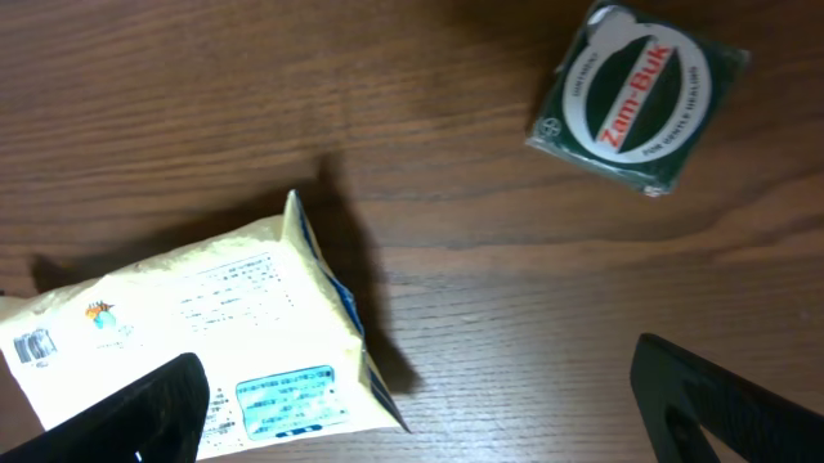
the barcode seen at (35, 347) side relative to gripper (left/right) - left
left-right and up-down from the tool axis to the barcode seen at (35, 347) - 19.9 cm to the left; 7.8 cm down
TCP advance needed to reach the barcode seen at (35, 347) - 10.1 cm
